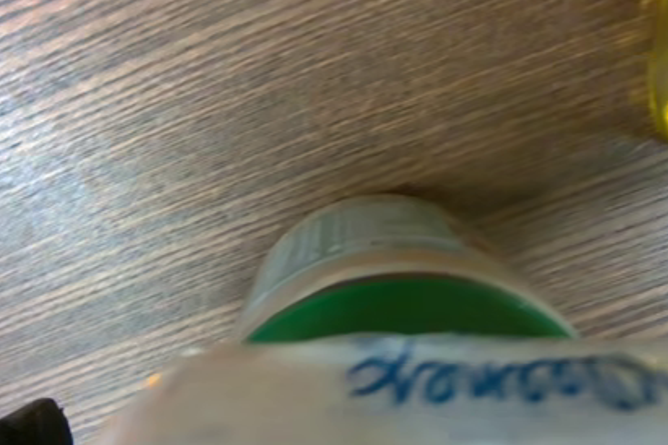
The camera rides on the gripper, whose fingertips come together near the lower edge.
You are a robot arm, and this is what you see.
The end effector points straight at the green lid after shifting 1.3 cm right and 3.0 cm up.
